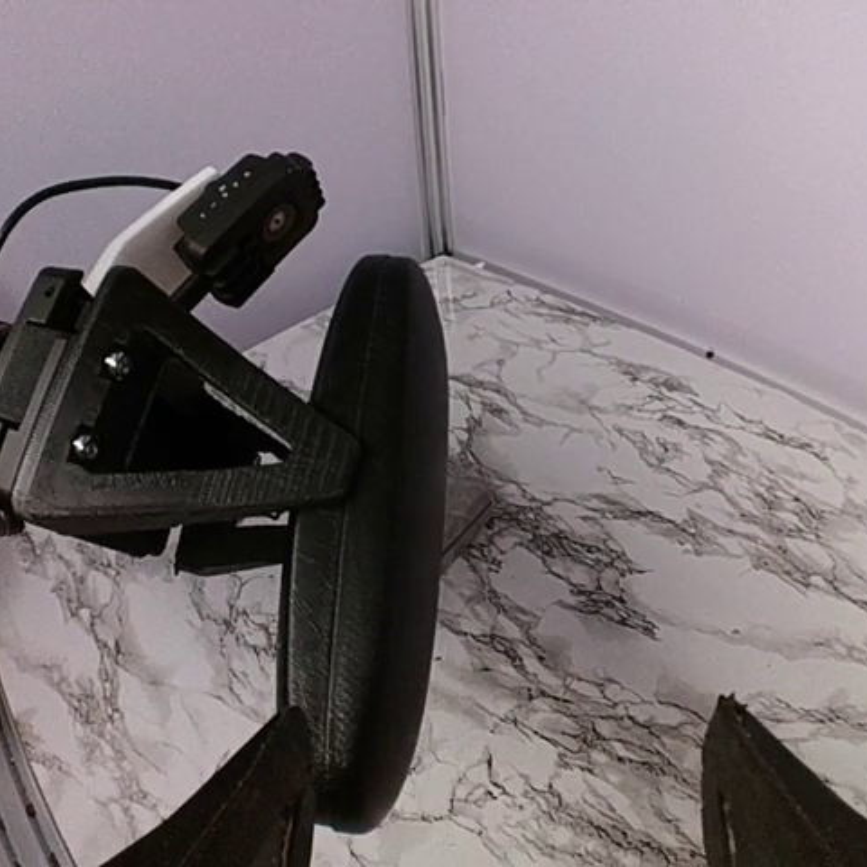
Sideways move to line up with the marble at pixel (699, 540), please. Answer in metres. Number only. Count right as positive.
+0.151
How much distance separates the camera from the marble at pixel (699, 540), in metres? Number only.
0.453
